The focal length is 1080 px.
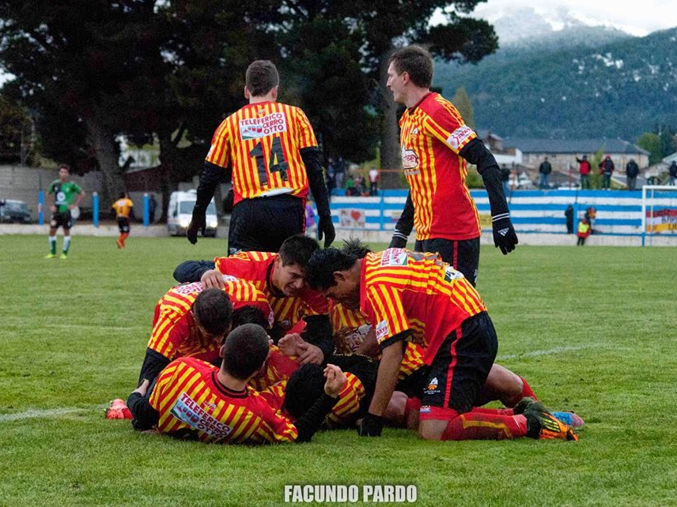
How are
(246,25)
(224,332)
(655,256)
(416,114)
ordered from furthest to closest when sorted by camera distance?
(246,25)
(655,256)
(416,114)
(224,332)

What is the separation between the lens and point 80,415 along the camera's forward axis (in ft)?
21.2

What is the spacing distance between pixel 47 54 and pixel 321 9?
13.8 m

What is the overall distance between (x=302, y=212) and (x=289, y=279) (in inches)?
68.2

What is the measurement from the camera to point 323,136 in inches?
1962

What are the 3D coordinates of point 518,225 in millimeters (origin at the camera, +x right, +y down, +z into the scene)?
(7043, -1099, 42394)

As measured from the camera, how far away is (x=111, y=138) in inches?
2190

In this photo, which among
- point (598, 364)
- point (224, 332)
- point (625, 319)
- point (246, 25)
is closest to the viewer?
point (224, 332)

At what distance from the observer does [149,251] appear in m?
29.9

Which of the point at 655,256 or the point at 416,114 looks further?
the point at 655,256

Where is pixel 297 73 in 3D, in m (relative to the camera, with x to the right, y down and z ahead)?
(-1.75, -7.78, 46.74)

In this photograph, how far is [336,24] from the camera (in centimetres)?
4707

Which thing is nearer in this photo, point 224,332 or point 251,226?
point 224,332

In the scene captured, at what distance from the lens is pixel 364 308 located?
583 centimetres

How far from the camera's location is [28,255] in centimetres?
2657

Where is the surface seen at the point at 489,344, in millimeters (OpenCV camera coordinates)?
(842, 508, 6022)

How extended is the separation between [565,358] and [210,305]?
4.25 meters

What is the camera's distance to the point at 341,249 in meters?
6.21

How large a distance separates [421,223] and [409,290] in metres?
1.49

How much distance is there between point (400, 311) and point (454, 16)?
46.8m

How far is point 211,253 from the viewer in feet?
95.4

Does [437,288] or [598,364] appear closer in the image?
[437,288]

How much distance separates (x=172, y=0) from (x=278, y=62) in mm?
5589
